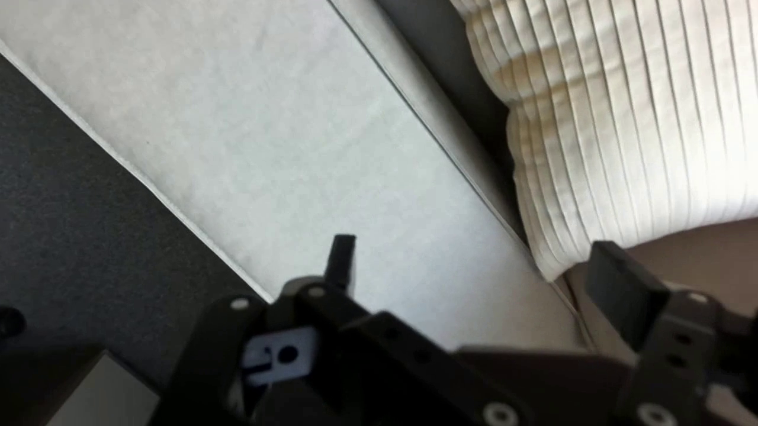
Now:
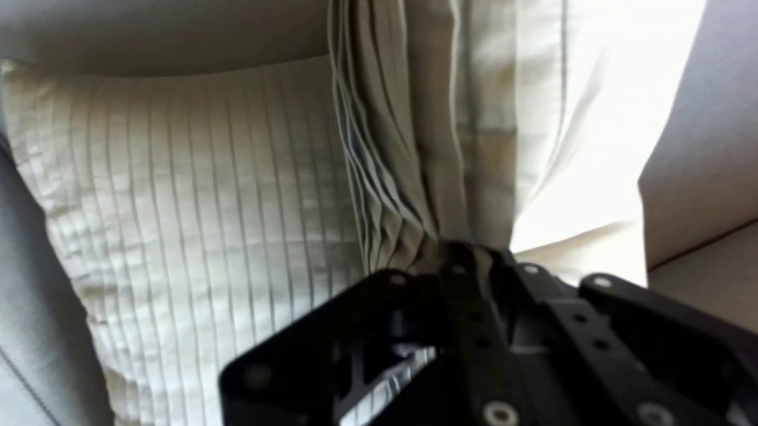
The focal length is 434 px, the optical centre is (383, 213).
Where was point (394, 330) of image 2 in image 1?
on the gripper
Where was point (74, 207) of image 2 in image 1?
out of view
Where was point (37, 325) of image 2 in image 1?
[404, 62]
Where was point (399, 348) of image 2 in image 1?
on the gripper
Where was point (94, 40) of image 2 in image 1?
out of view
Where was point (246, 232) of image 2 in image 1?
out of view
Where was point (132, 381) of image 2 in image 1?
[540, 45]
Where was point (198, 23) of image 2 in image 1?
out of view
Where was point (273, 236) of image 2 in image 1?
out of view
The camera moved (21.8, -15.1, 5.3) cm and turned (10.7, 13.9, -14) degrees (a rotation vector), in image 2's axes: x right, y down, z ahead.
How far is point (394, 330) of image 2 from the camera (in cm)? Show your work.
In image 1: it moves with the camera, so can't triangulate
Estimated depth ≈ 12.0 cm
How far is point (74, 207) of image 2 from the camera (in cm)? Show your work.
In image 1: out of view, so can't triangulate
Estimated depth ≈ 27.9 cm
